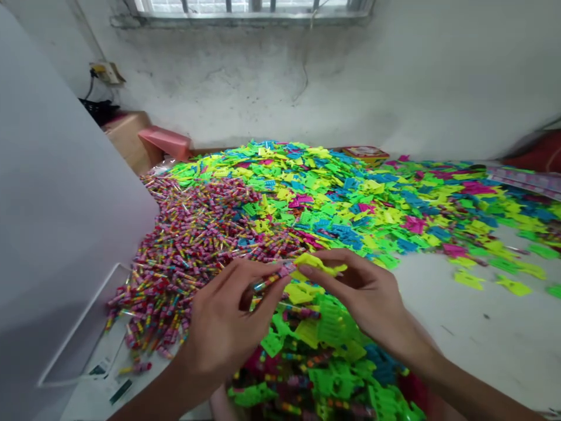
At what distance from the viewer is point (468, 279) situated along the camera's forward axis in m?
0.594

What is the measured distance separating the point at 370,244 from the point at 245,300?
0.496 metres

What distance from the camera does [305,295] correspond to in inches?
11.50

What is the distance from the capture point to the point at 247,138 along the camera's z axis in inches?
40.24

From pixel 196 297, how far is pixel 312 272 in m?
0.122

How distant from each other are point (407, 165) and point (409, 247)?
84.9cm

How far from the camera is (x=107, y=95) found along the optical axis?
69.6 cm

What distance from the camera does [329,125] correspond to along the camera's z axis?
1.009 m

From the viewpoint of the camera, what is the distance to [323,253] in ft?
0.738

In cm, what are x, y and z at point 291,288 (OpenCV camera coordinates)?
(1.4, 16.7, 30.5)

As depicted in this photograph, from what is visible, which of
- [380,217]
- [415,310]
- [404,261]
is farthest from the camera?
[380,217]

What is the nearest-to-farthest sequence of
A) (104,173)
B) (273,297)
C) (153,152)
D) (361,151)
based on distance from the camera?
(273,297) < (104,173) < (153,152) < (361,151)

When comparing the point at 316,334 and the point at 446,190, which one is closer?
the point at 316,334

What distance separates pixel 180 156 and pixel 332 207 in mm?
791

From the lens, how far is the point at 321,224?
0.648 metres

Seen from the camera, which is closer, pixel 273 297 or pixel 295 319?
pixel 273 297

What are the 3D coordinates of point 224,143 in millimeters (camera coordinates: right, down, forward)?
(-326, -513, 1020)

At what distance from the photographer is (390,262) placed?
0.597 m

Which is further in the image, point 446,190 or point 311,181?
point 446,190

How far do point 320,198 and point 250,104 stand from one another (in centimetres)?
72.0

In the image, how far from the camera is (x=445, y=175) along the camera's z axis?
3.225 feet

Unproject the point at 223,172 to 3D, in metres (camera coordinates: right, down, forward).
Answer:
(-0.214, -0.187, 0.654)

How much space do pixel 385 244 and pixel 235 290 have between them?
60.6 cm
